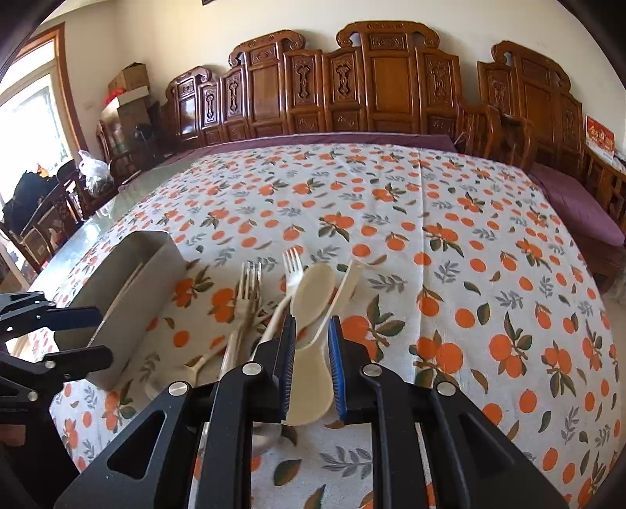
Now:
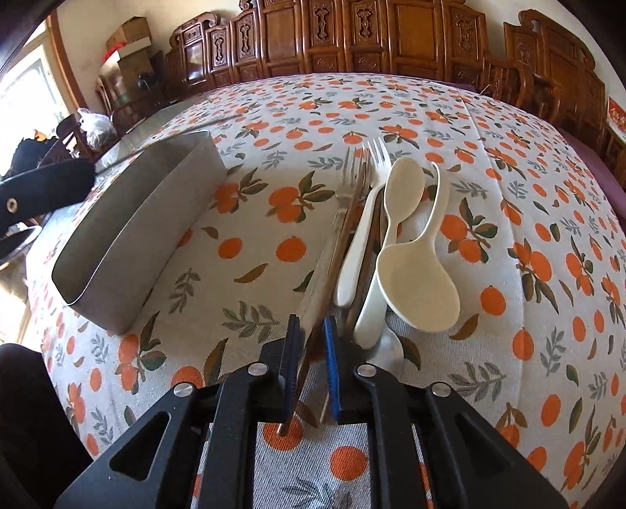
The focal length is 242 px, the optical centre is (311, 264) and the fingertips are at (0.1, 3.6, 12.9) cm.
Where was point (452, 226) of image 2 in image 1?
[355, 327]
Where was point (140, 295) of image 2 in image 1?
[120, 363]
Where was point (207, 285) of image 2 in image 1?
[164, 365]
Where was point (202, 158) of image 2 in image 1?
[162, 261]
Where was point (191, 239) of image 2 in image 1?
[156, 326]
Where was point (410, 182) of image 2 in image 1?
[318, 288]
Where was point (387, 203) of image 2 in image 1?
[293, 310]
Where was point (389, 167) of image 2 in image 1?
[303, 274]
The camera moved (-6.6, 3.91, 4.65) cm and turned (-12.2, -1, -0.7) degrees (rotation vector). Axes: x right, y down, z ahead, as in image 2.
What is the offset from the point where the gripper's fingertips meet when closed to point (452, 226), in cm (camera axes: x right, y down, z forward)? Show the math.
Match in image 1: (355, 327)
Lens distortion: too large to triangulate
Depth ≈ 15.6 cm
Right of the camera ≈ 10.5 cm
Down from the camera ≈ -2.8 cm
From the fingertips = (right, down, depth) − fingertips = (10.5, -2.8, 15.6) − (0.1, 3.6, 12.9) = (10.4, -6.4, 2.7) cm
Is that point where the fingertips would close? no
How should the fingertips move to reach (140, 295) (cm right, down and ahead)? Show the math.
Match in image 1: (120, 363)
Lens distortion: too large to triangulate
Depth ≈ 15.2 cm
Right of the camera ≈ -13.3 cm
Down from the camera ≈ 2.4 cm
From the fingertips = (right, down, depth) − fingertips = (-13.3, 2.4, 15.2) − (0.1, 3.6, 12.9) = (-13.4, -1.2, 2.3) cm
Is that point where the fingertips would close? no
